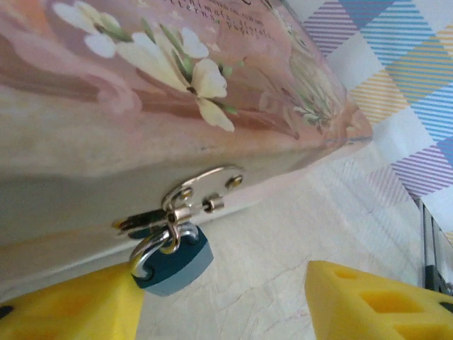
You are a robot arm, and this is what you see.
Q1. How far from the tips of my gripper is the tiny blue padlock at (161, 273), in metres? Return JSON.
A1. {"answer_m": 0.023}

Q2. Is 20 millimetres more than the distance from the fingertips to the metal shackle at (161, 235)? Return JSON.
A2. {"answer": false}

